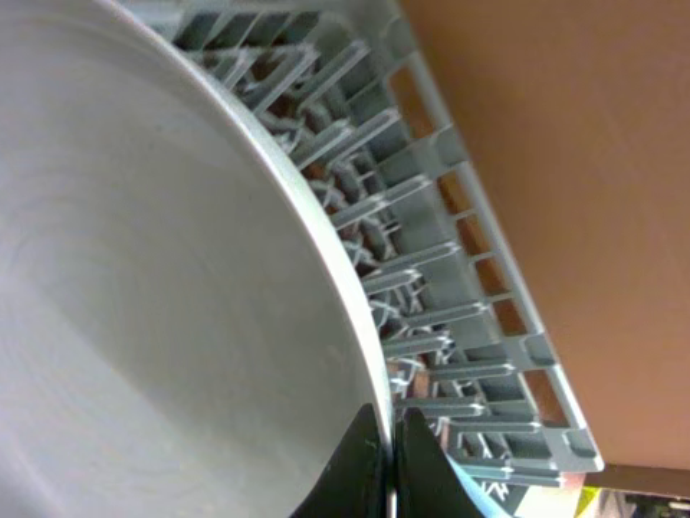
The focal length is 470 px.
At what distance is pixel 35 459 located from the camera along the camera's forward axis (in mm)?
163

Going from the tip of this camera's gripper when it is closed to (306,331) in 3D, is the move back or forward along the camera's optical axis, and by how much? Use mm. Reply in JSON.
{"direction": "forward", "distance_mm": 25}

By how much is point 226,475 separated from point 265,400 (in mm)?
33

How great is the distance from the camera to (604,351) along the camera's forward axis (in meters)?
0.50

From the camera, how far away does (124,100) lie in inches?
4.53

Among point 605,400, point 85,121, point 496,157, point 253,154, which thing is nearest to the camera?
point 253,154

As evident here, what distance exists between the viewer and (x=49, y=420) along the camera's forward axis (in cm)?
16.0

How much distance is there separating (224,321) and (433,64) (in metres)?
0.40

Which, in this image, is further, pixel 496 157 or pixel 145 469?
pixel 496 157

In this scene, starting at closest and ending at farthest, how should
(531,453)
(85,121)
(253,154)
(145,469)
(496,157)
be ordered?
(253,154) → (85,121) → (145,469) → (531,453) → (496,157)

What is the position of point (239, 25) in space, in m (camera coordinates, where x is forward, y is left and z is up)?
(0.333, 0.074, 0.164)

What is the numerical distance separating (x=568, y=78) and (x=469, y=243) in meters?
0.17

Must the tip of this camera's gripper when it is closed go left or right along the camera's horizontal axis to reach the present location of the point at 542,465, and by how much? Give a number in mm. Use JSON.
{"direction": "right", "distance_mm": 172}

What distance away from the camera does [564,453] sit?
1.333 feet

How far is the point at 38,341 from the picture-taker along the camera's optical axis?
155 millimetres

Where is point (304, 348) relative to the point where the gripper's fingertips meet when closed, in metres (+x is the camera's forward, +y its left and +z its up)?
(0.028, 0.018, 0.011)

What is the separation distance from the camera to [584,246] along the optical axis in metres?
0.45

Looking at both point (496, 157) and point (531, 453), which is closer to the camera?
point (531, 453)

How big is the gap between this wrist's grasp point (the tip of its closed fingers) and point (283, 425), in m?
0.05

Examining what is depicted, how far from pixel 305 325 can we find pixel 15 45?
9.4cm

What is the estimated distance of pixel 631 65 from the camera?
0.35 metres

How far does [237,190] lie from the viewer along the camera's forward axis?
0.367 ft

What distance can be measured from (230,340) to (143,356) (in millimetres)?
34

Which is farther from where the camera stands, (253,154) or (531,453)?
(531,453)

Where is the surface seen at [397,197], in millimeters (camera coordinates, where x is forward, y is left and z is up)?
(400, -46, 53)

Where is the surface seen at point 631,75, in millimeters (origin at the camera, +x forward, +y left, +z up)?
(354, -230, 147)

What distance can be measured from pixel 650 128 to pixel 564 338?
0.850ft
